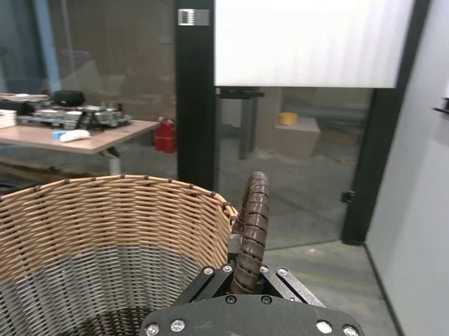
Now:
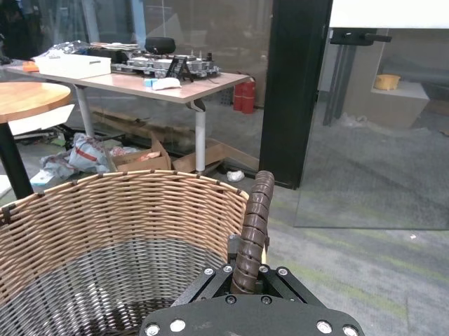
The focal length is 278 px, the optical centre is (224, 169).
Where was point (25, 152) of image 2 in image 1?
out of view
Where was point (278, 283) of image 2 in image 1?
on the gripper
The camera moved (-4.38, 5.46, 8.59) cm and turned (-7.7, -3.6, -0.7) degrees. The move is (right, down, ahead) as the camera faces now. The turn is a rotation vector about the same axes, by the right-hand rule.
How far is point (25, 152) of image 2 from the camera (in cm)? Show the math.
Same point in image 1: out of view, so can't triangulate
Depth by eye ≈ 223.2 cm
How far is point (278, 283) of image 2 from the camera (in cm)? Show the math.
Same point in image 1: it moves with the camera, so can't triangulate
Depth by eye ≈ 13.5 cm
